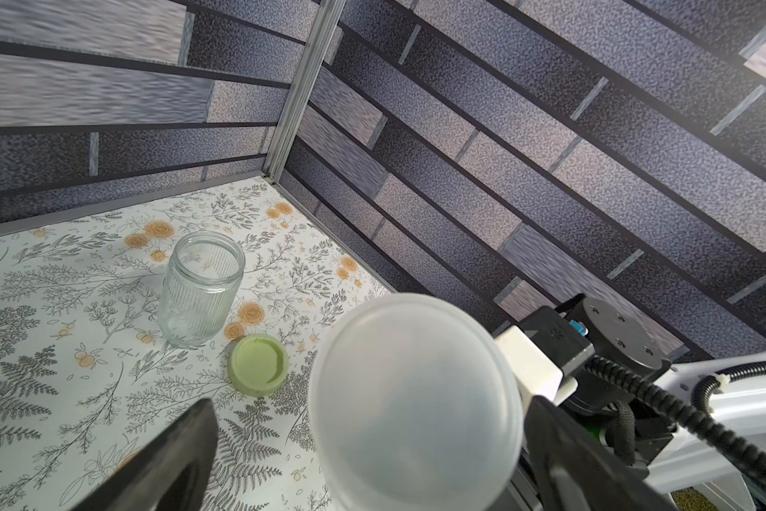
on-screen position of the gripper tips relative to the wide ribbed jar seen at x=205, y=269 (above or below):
below
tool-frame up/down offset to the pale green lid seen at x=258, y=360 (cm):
down by 25.7
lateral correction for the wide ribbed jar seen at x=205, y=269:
left
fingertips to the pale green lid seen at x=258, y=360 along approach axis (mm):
250
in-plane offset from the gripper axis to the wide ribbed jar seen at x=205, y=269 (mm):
left by 180, down by 105
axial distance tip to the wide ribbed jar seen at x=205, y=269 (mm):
232
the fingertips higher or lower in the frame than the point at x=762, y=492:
higher
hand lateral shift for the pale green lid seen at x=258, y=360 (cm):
left by 15.1
